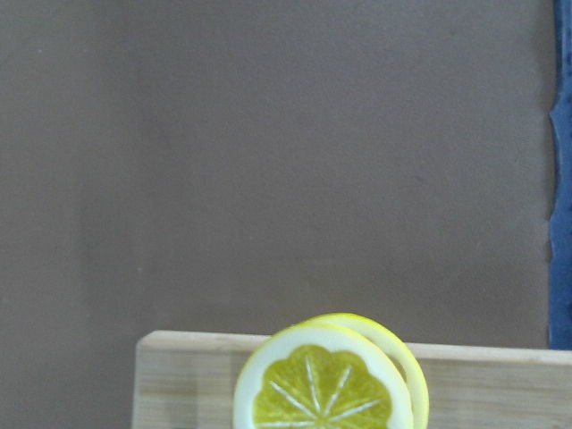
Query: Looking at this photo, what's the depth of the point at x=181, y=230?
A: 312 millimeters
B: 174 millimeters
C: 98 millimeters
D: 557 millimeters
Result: B
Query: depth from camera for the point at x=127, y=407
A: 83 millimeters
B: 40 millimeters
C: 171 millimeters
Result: C
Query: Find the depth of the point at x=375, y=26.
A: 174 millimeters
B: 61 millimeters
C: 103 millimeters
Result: A
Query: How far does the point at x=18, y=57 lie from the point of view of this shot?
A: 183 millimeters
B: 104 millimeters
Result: A
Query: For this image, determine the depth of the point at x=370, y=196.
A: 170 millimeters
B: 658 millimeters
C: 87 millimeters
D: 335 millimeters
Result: A
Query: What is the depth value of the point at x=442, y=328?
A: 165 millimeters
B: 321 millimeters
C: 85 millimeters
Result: A
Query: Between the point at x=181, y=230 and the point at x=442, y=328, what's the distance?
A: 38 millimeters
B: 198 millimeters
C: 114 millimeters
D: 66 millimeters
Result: C
